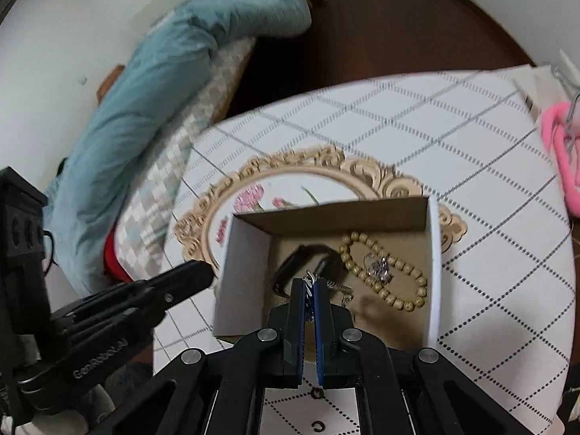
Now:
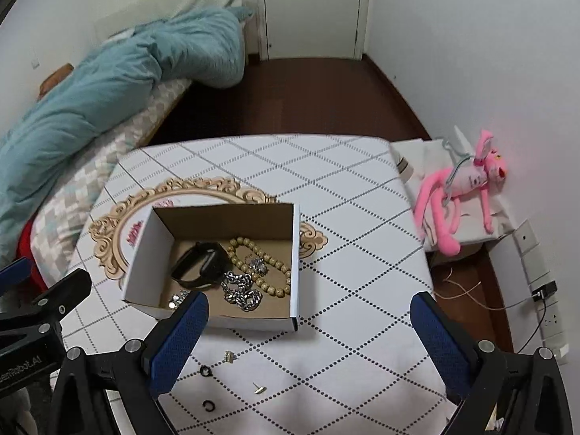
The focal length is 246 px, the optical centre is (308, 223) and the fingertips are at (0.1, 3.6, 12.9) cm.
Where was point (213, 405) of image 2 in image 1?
[323, 426]
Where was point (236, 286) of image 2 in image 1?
[354, 300]
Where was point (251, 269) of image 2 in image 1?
[371, 277]
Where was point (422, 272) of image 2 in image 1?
[569, 269]
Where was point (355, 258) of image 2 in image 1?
[500, 253]
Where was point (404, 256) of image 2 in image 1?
[553, 249]
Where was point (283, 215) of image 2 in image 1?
[413, 209]
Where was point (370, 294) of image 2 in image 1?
[512, 302]
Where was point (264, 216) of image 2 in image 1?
[388, 209]
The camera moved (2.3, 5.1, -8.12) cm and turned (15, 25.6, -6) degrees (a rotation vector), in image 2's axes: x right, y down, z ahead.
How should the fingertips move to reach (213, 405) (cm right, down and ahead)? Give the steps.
Match in image 1: (323, 426)
Lens distortion: too large to triangulate
Depth by eye ~ 19.3 cm
Right of the camera ~ -10.1 cm
Down from the camera ~ 19.3 cm
Offset = (right, down, depth) - fingertips = (-10.1, 19.3, 19.3) - (0.1, 3.6, 12.9) = (-10.2, 15.7, 6.4) cm
Would the fingertips close on that exact spot? no
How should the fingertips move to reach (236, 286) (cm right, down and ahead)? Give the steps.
Match in image 1: (354, 300)
Lens distortion: small
Without the rotation = (354, 300) rotated by (-15, -25.6, 6) degrees = (226, 382)
Disparity in y = 382 - 286 = 96 px
Pixels from centre = 382 - 223 = 159 px
Depth = (focal length * move down - pixels from centre * move ahead) / disparity = (246 * 5.1 - 159 * (-8.12)) / 96 = (1254.6 - (-1291.08)) / 96 = 2545.68 / 96 = 26.5 cm
Right of the camera ~ -8.2 cm
Down from the camera ~ 7.2 cm
Offset = (right, down, depth) - fingertips = (-8.2, 7.2, 26.5) - (0.1, 3.6, 12.9) = (-8.3, 3.6, 13.6) cm
Would the fingertips close on that exact spot? no
